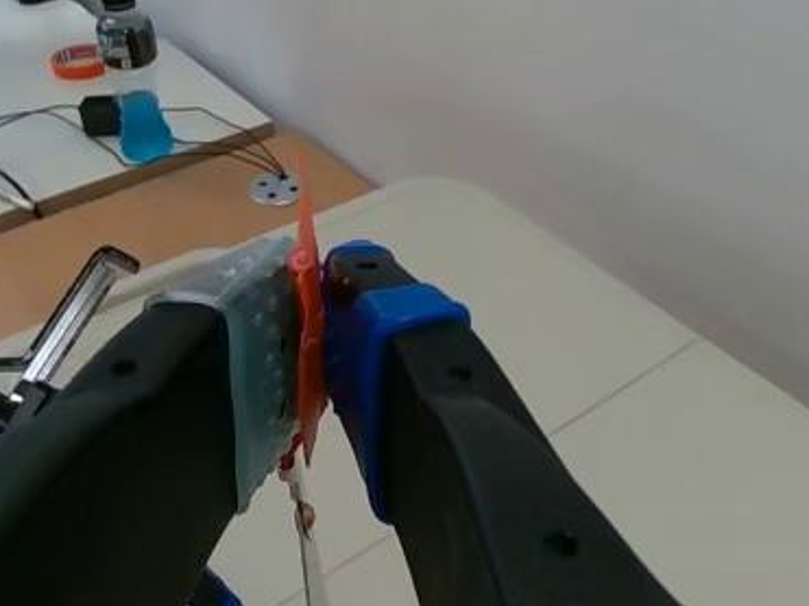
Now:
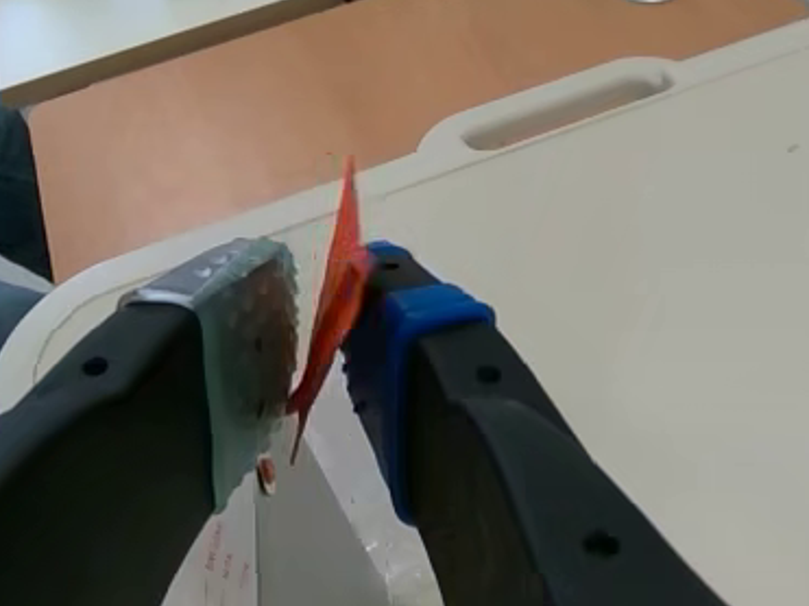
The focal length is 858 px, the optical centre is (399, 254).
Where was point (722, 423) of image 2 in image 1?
hidden
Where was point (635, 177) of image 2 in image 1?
hidden
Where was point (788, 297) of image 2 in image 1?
hidden
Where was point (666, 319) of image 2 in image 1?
hidden
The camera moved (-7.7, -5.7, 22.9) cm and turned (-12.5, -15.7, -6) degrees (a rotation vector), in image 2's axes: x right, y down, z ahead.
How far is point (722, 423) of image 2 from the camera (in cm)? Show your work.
In image 1: hidden, so can't triangulate
Depth ≈ 28.4 cm
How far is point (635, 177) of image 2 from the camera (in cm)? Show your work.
In image 1: hidden, so can't triangulate
Depth ≈ 35.8 cm
